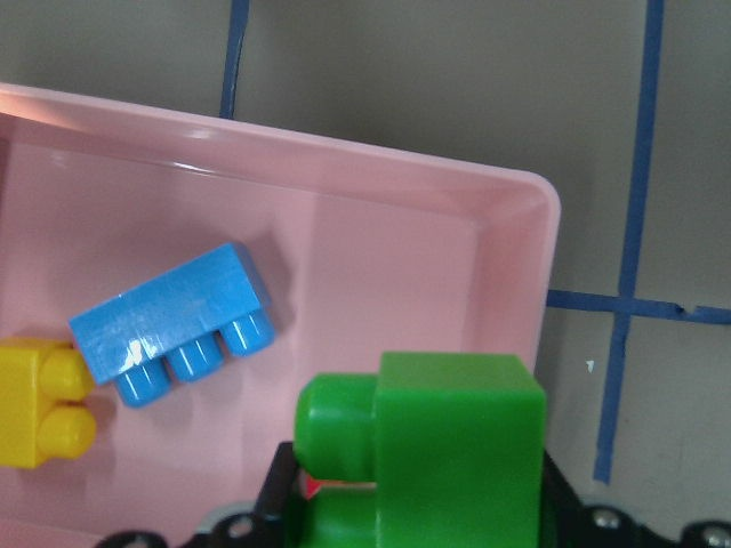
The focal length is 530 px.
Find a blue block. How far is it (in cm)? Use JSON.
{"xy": [166, 320], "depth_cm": 27.1}
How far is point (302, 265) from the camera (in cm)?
30.8
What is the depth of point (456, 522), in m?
0.12
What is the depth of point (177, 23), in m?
0.31
